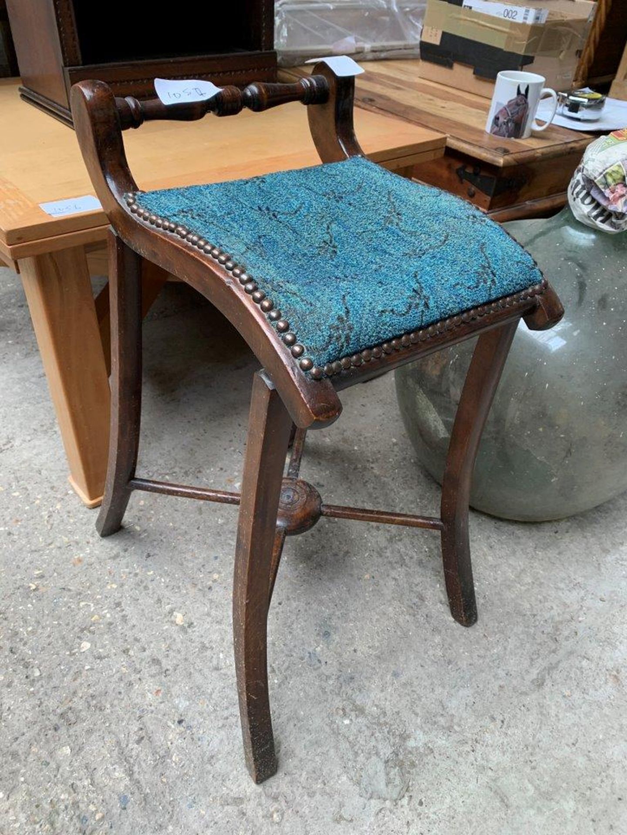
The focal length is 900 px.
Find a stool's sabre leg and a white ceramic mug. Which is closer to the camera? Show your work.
Stool's sabre leg: pixel (257, 569), depth: about 85.0 cm
White ceramic mug: pixel (517, 104), depth: about 133.8 cm
Comparison: 85.0 < 133.8
Closer to the camera: stool's sabre leg
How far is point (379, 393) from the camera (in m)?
1.56
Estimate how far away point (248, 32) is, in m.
1.36
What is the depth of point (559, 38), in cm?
144.7
